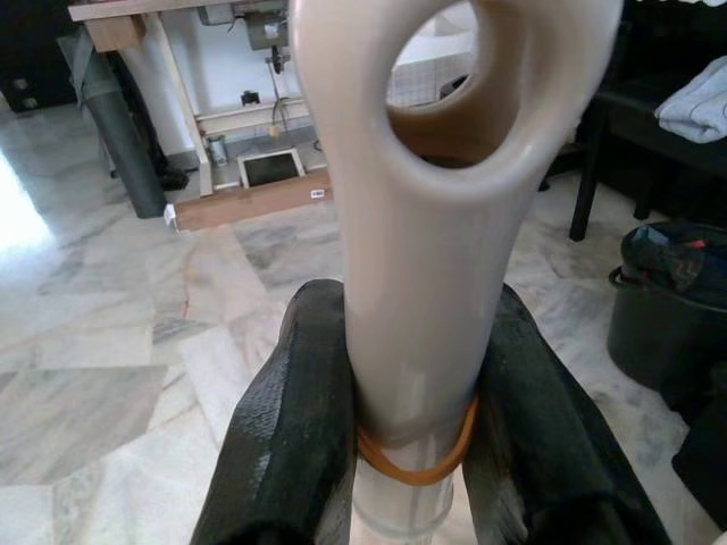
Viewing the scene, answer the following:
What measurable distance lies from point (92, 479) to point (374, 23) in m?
1.10

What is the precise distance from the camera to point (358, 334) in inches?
2.63

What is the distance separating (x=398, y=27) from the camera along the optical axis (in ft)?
0.32

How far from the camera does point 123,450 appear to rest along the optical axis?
0.97m

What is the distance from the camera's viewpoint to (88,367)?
1.16 meters

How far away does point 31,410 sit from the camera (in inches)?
42.16

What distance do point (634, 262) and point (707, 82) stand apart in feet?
1.34

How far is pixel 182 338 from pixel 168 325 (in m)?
0.08

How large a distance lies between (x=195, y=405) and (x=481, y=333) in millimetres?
1096

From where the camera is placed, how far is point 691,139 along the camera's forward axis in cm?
94.0

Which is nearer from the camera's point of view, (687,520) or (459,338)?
(459,338)

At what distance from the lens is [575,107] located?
0.07 m

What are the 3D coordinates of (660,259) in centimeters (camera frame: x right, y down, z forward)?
(57.0, -2.0, 89.5)

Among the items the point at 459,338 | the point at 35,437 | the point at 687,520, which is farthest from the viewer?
the point at 35,437

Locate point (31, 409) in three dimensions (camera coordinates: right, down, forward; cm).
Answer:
(-78.7, 32.7, 107.4)

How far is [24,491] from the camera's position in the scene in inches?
36.08

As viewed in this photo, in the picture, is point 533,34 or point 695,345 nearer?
point 533,34

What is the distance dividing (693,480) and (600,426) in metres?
0.97

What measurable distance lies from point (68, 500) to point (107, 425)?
0.529 feet

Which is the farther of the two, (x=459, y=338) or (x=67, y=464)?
(x=67, y=464)

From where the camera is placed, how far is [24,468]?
956 mm

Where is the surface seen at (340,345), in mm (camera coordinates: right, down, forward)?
(-4, 11, 70)

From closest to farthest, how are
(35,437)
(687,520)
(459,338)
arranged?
(459,338) → (687,520) → (35,437)
